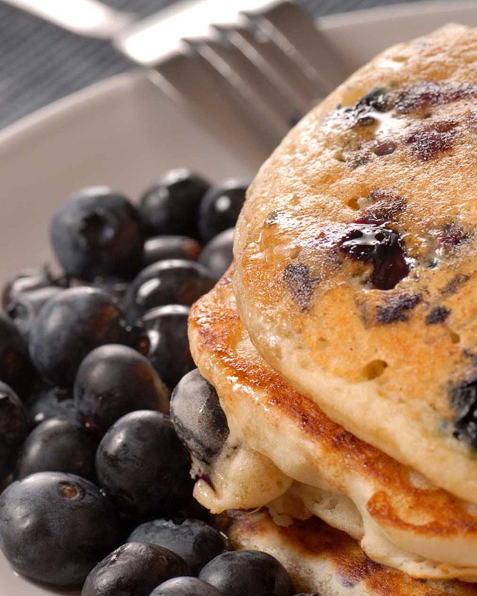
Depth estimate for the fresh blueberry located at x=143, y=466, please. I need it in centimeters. 16.9 cm
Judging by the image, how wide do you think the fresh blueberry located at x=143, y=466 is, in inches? 0.6 in
